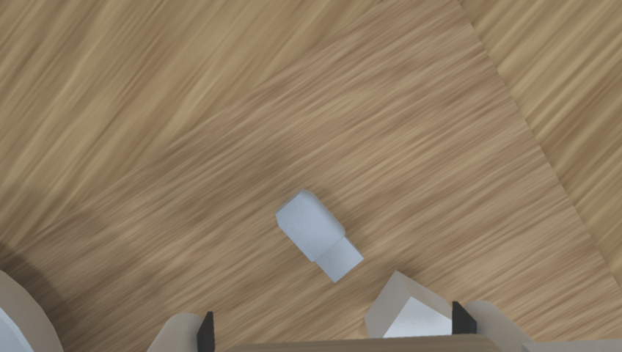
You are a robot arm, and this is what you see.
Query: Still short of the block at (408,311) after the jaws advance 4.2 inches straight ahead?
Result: no
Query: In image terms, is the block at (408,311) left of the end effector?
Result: no
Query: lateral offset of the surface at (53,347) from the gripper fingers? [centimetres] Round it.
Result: From here, 13 centimetres to the left.
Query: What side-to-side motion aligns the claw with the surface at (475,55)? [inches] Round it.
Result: Around 3 inches to the right.
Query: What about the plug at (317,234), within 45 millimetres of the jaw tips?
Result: no
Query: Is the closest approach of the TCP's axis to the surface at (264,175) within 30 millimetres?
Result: no
